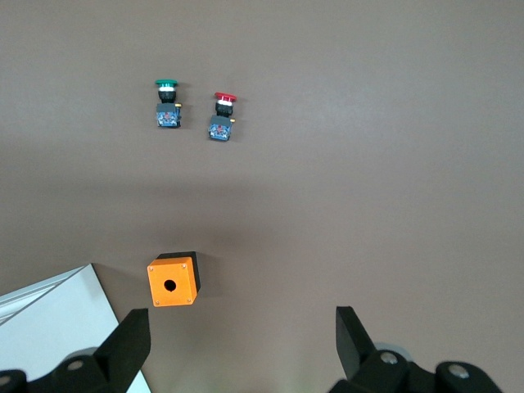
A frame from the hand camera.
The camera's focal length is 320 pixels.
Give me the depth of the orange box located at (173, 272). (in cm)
55.4 cm
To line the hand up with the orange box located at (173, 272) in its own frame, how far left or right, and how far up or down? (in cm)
left: 14.3 cm, down: 11.5 cm
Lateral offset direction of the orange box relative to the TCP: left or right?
left
